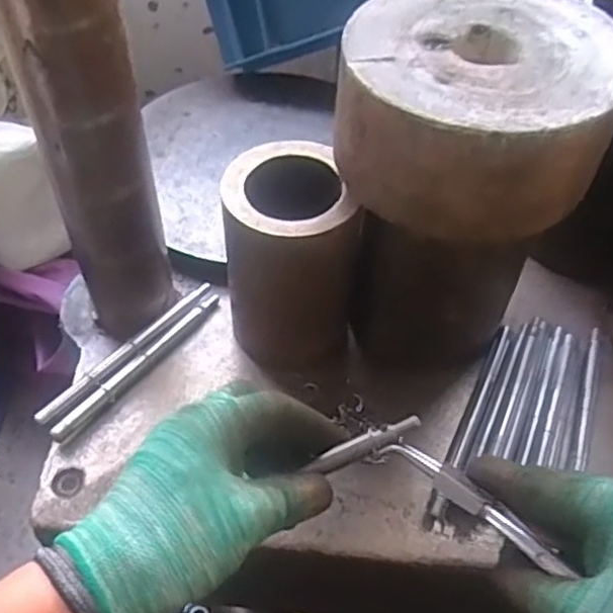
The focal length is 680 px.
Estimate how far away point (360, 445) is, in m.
0.346
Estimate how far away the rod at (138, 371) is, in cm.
49.8
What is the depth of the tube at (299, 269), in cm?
46.9
